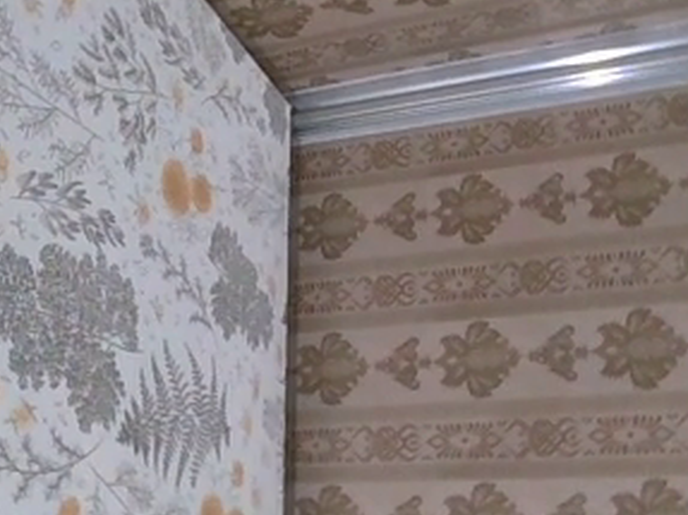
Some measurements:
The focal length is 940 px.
* **the spot at pixel column 629, row 178 camera distance (centimeters):** 84.1
* **distance camera to the spot at pixel column 178, row 513 (centimeters):** 60.7
* **camera range to the spot at pixel column 593, row 51 (centimeters):** 85.5
* **the spot at pixel column 454, row 439 camera distance (centimeters):** 81.3
* **camera-to-spot at pixel column 245, row 135 distance (centimeters):** 78.9
